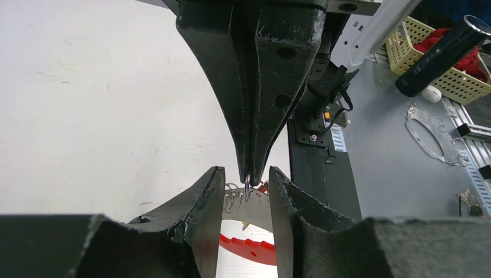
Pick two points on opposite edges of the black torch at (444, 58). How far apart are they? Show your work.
Actual size ≈ 6.5 cm
Opposite edges: (433, 46), (451, 66)
Apparent size = sqrt((451 - 433)^2 + (66 - 46)^2) = 27 px
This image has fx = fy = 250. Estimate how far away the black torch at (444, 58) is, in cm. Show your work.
Depth = focal length * actual size / apparent size = 250 * 6.5 / 27 = 60.2 cm
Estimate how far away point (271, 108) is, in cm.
12.8
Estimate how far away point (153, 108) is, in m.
0.458
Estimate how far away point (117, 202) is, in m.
0.358
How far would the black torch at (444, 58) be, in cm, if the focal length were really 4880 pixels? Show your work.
Depth = focal length * actual size / apparent size = 4880 * 6.5 / 27 = 1174.8 cm
